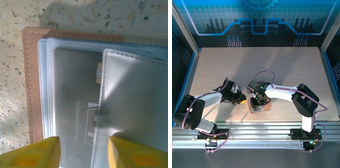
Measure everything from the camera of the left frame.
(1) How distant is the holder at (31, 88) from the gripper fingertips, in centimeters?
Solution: 5.2
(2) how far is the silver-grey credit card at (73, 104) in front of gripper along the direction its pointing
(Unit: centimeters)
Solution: 0.9
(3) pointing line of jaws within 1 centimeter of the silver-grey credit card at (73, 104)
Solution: No
